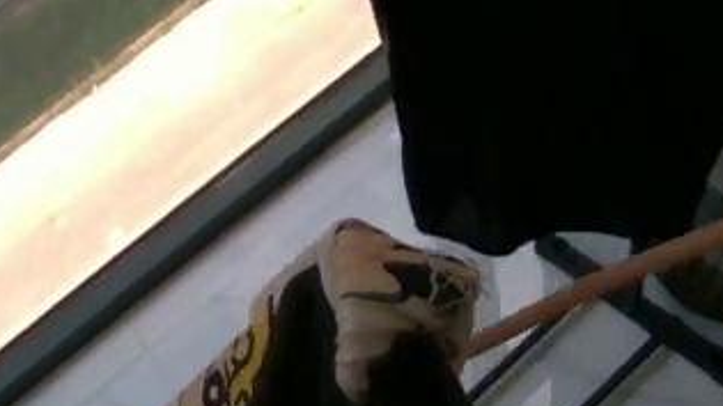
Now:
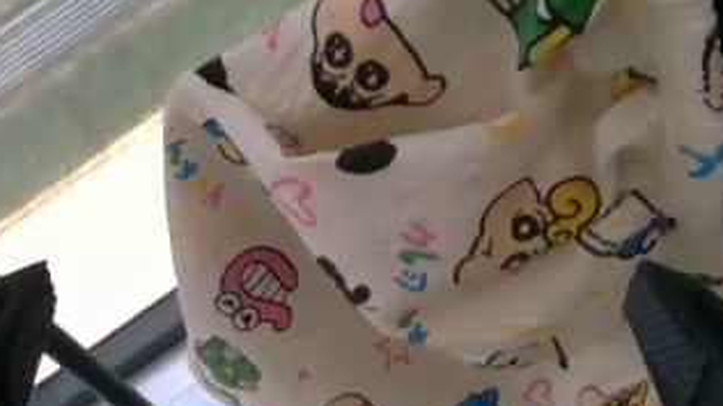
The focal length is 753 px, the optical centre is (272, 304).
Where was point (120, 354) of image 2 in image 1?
[41, 345]
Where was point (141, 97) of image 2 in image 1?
[42, 82]
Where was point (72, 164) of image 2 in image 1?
out of view
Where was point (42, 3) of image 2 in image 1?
out of view
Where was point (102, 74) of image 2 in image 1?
out of view
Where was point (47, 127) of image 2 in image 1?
out of view
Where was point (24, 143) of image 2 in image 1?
out of view
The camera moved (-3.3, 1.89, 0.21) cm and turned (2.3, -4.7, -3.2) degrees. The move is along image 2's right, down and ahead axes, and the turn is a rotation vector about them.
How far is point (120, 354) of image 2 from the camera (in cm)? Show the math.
Match in image 1: (41, 345)
Lens distortion: small
Without the rotation = (41, 345) rotated by (-2.3, 4.7, 3.2) degrees = (104, 363)
Shift in x = 104 − 120 = -16 px
Pixels from centre = 104 − 272 = -168 px
Depth = (focal length × move right − pixels from centre × move ahead) / shift = (753 × (-3.3) − (-168) × 0.21) / (-16) = (-2484.9 − (-35.28)) / (-16) = -2449.62 / (-16) = 153.1 cm
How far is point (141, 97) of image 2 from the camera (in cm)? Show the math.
Match in image 1: (42, 82)
Lens distortion: small
Without the rotation = (42, 82) rotated by (-2.3, 4.7, 3.2) degrees = (122, 108)
Shift in x = 122 − 141 = -19 px
Pixels from centre = 122 − 272 = -150 px
Depth = (focal length × move right − pixels from centre × move ahead) / shift = (753 × (-3.3) − (-150) × 0.21) / (-19) = (-2484.9 − (-31.5)) / (-19) = -2453.4 / (-19) = 129.1 cm
